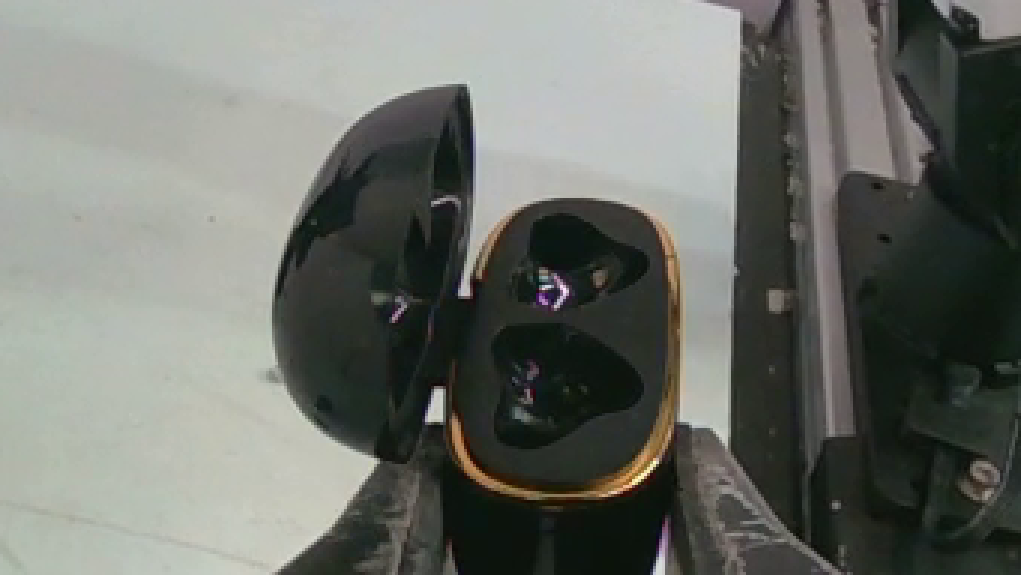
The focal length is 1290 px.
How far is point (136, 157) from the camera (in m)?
0.470
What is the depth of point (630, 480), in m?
0.119
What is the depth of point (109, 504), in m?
0.346
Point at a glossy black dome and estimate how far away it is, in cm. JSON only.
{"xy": [375, 250], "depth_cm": 12.0}
